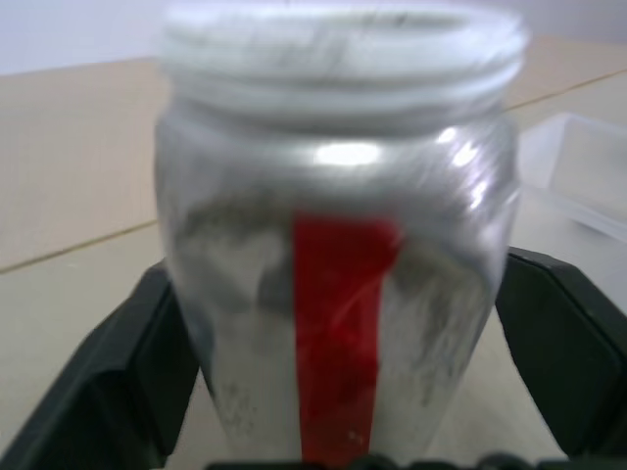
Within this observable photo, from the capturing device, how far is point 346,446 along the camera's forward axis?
0.243 feet

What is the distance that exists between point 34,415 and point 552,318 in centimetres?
8.7

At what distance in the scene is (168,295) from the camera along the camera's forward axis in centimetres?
7.0

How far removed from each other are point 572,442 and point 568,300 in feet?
0.082

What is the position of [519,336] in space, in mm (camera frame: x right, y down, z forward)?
(42, 21, 79)

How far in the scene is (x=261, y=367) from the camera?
0.069m

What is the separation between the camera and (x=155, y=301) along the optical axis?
0.067m

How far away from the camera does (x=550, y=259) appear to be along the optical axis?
78 millimetres

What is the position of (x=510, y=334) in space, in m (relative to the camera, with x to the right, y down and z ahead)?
(0.042, 0.021, 0.082)

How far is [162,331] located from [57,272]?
0.139 meters

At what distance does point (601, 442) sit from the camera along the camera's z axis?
0.062 meters

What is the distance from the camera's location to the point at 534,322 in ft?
0.245

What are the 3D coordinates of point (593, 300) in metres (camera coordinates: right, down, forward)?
(0.049, 0.012, 0.067)

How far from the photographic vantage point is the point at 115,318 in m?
0.064

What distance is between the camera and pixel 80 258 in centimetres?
17.8
